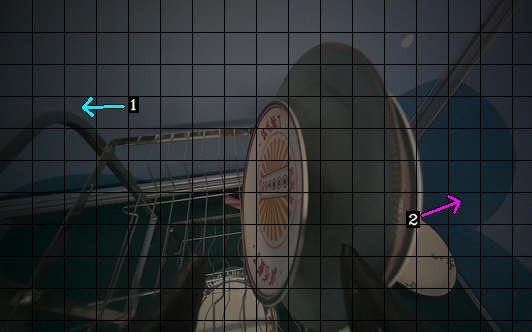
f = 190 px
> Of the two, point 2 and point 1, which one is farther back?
Point 2
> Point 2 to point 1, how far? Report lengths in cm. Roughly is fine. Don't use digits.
Ninety-two centimetres
